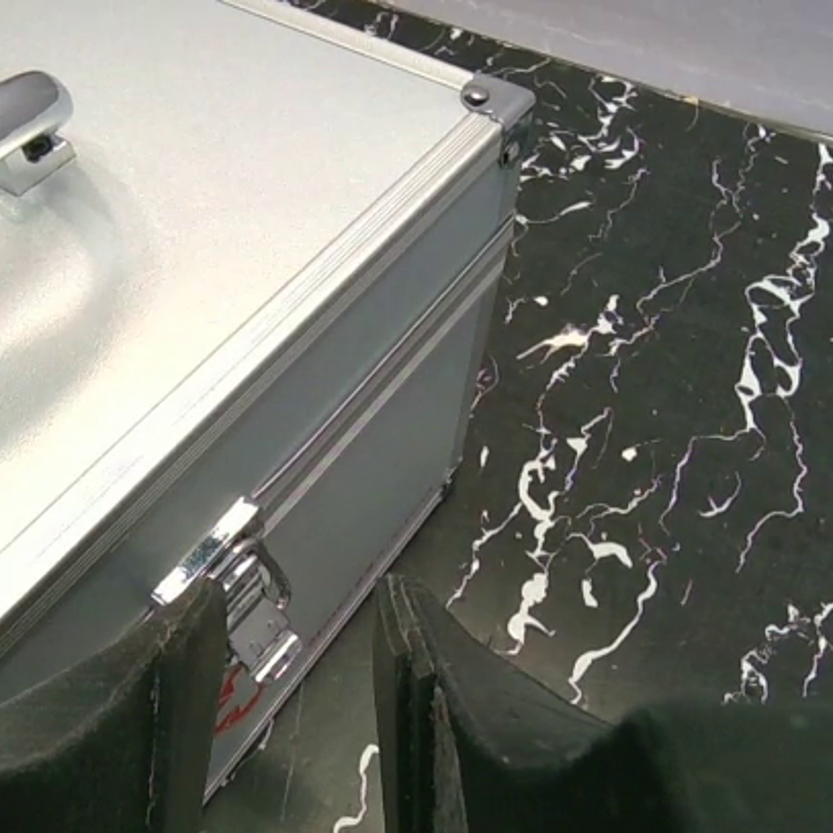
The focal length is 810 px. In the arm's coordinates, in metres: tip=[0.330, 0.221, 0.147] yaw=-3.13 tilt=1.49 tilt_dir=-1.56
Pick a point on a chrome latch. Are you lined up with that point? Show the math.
Chrome latch: pixel (236, 584)
Where the gripper would land if lowered vertically: (320, 784)
Gap right in the image ≈ -0.012 m
Gap up in the image ≈ 0.005 m
Image right, in the arm's axes = (cos(yaw), sin(yaw)) = (cos(-3.13), sin(-3.13)) = (-1.000, -0.012)
Image up, in the arm's axes = (-sin(yaw), cos(yaw)) = (0.012, -1.000)
Move = gap right × image right + gap up × image up = -0.012 × (-1.000, -0.012) + 0.005 × (0.012, -1.000) = (0.012, -0.005) m
Goal = tip + move = (0.330, 0.221) + (0.012, -0.005) = (0.342, 0.216) m
Length of the move = √(0.012² + (-0.005)²) = 0.013 m
Lined up (within 0.02 m)? 0.013 < 0.02, so yes
